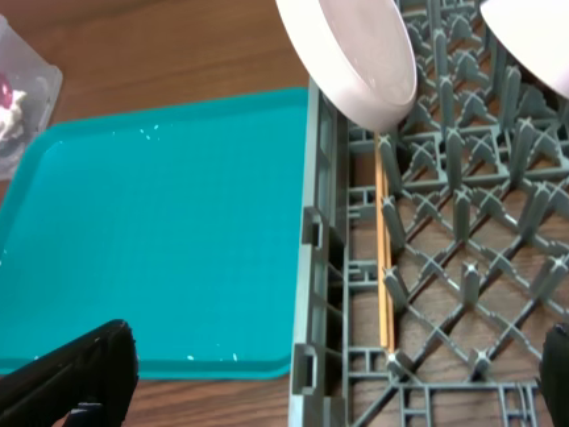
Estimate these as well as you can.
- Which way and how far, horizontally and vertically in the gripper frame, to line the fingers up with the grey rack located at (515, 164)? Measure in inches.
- right: 5.8 in and down: 2.3 in
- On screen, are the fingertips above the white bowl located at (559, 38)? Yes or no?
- no
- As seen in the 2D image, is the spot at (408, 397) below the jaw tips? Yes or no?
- yes
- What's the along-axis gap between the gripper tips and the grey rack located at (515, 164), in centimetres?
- about 26.2 cm
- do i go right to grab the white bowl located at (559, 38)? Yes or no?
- yes
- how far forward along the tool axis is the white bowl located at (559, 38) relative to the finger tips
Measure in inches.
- about 10.5 in
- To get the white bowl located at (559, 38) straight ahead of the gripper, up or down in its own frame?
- up
